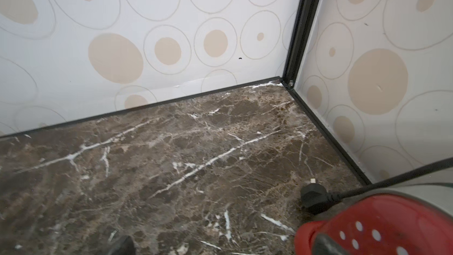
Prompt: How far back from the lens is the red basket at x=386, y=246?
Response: 11.3 cm.

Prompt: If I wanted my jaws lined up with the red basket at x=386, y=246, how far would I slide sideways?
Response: 10.1 cm right.

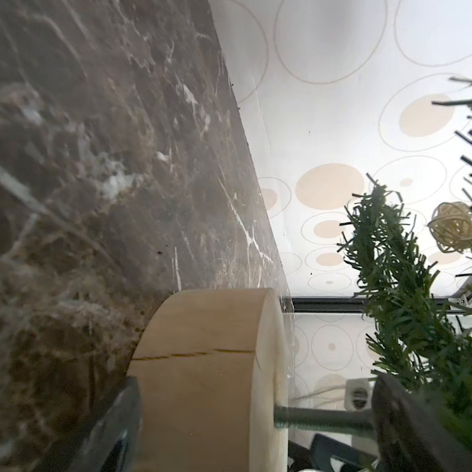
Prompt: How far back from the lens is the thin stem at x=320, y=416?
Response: 13.7 cm.

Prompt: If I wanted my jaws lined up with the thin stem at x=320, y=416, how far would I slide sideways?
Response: 3.1 cm right.

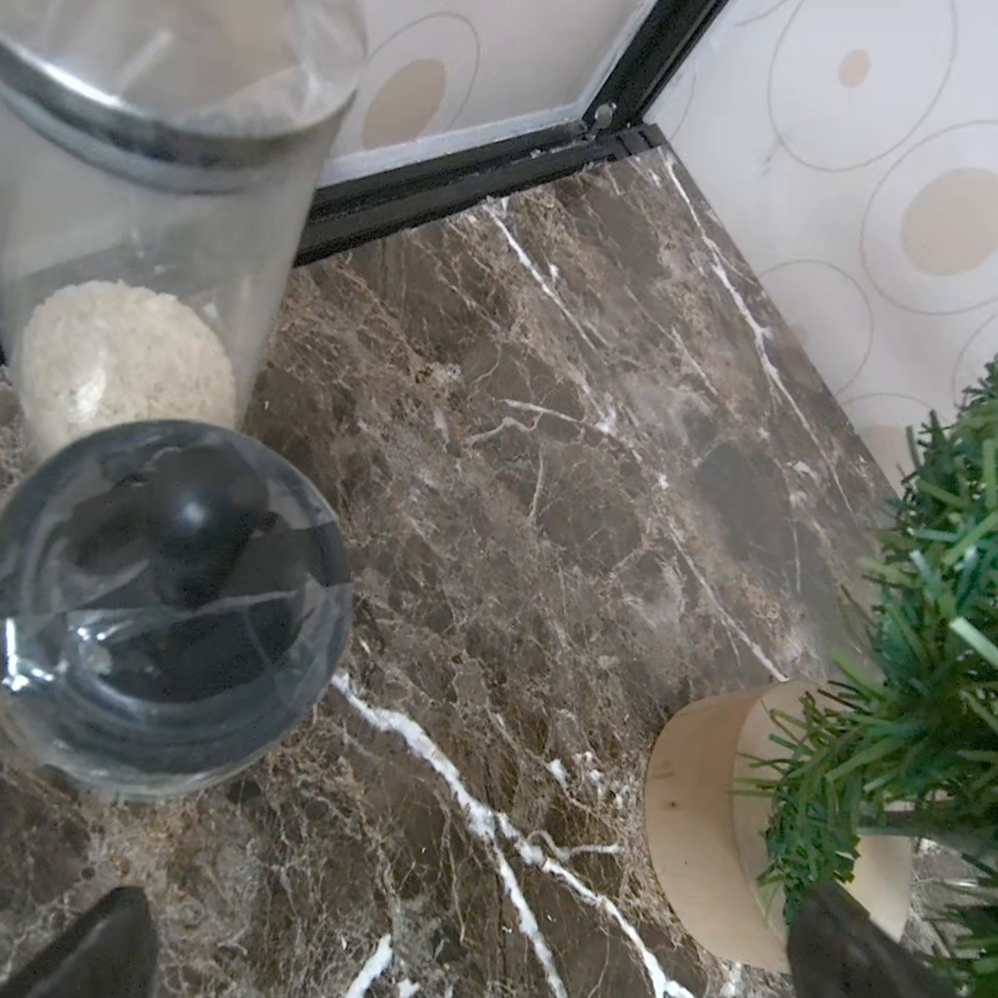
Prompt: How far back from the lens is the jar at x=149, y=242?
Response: 11.6 cm.

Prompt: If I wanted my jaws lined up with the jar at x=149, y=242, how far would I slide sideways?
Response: 5.8 cm left.

